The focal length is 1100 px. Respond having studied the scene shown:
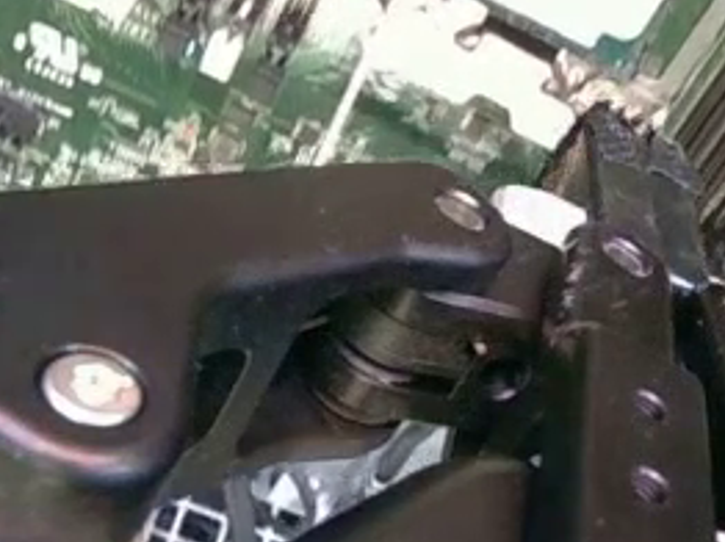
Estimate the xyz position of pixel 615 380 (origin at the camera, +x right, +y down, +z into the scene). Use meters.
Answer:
(0.021, 0.009, 0.091)

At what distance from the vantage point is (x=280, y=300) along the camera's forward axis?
0.095 meters

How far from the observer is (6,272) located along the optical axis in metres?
0.079

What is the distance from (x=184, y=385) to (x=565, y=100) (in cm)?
18.6

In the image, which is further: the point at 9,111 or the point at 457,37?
the point at 9,111

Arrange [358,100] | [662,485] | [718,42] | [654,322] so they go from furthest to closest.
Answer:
[358,100]
[718,42]
[654,322]
[662,485]

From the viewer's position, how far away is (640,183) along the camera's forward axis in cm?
14.4

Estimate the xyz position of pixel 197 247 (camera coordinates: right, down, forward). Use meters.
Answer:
(-0.013, -0.002, 0.090)

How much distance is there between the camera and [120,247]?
8.6 cm

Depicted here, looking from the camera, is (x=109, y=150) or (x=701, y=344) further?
(x=109, y=150)

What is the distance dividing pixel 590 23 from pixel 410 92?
4.6cm

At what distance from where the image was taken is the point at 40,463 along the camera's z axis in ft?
0.222

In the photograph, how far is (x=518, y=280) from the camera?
11.7cm

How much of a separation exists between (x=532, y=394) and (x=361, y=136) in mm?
172

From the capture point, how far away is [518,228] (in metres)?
0.127

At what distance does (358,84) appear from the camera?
0.259 m

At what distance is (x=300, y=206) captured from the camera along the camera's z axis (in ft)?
0.335

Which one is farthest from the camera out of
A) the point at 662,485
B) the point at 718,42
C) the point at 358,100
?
the point at 358,100

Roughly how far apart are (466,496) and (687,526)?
0.054ft

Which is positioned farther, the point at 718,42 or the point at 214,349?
the point at 718,42

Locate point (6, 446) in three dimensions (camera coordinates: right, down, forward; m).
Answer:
(-0.020, 0.010, 0.068)
